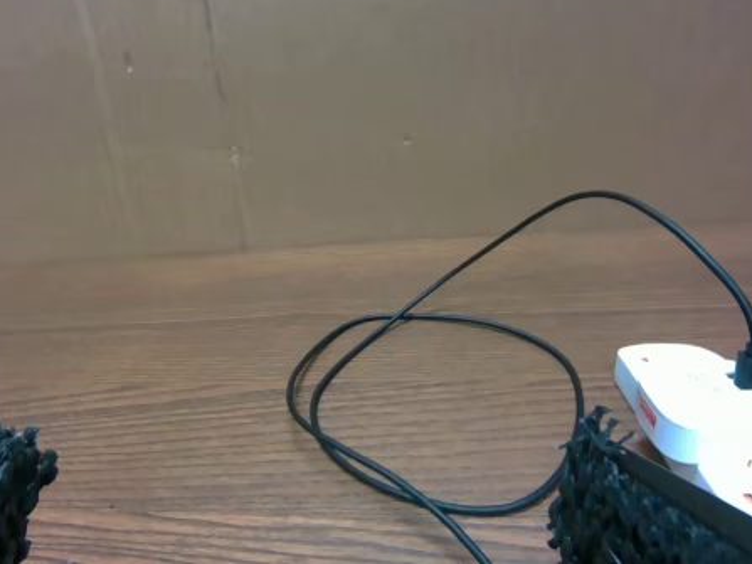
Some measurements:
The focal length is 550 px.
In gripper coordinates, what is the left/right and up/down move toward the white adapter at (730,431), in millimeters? right by 207 and down by 115
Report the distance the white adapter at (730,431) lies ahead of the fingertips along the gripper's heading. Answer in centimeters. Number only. 13.4
